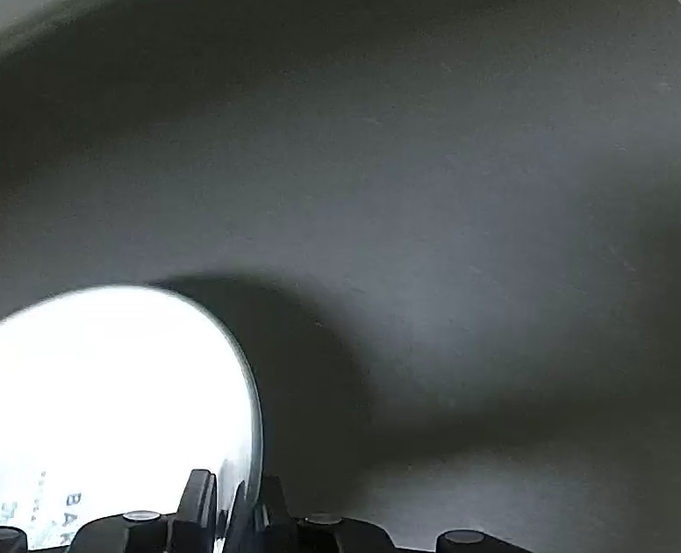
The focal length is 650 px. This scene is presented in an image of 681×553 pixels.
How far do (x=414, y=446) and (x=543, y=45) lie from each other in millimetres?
177

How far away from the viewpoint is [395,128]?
0.26m

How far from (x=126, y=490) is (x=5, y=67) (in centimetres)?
24.6

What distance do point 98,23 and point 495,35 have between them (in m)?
0.19

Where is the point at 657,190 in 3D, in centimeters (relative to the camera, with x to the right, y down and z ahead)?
(12.1, -3.4, 22.6)

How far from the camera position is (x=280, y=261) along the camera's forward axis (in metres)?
0.25

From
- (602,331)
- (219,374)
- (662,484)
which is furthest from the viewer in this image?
(602,331)

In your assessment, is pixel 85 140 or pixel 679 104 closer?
pixel 679 104

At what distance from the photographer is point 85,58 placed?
31.2 cm

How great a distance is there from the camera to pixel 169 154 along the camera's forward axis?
0.29m

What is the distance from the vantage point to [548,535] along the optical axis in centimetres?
19.1

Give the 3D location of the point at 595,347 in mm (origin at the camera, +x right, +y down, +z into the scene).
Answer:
(88, 23, 211)

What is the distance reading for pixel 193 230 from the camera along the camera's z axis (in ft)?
0.89

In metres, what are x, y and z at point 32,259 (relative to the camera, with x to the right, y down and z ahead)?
(-0.148, -0.010, 0.290)

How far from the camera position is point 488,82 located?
0.26m

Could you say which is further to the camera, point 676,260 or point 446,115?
point 446,115

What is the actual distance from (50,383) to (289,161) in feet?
0.44

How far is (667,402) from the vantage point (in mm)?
197

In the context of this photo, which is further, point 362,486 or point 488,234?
point 488,234

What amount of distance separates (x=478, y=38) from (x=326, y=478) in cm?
19.5

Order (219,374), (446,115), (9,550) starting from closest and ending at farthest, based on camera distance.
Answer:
(9,550) → (219,374) → (446,115)

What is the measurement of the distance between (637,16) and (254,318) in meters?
0.22

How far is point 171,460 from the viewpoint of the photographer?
17.0cm
